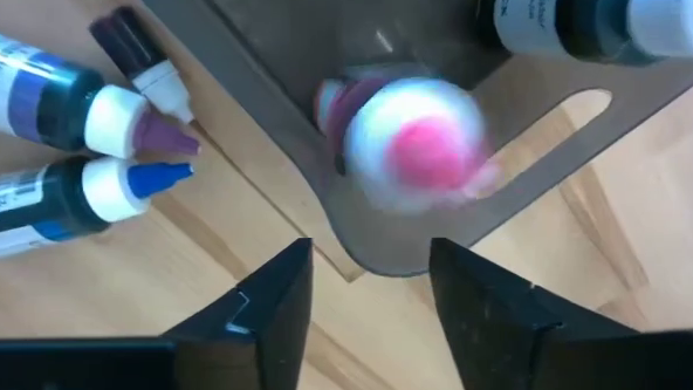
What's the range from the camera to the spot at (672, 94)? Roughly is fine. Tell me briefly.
Maybe 20 cm.
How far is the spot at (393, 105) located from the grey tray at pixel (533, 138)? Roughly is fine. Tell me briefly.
14 cm or so.
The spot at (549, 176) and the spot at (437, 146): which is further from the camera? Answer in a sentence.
The spot at (549, 176) is the farther one.
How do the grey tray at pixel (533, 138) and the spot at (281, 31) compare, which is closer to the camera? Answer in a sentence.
The nearer one is the spot at (281, 31).
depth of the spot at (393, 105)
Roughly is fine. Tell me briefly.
Depth: 9 cm.
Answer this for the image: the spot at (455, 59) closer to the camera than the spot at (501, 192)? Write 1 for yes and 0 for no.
1
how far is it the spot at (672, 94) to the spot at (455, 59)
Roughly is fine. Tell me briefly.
Roughly 12 cm in a straight line.
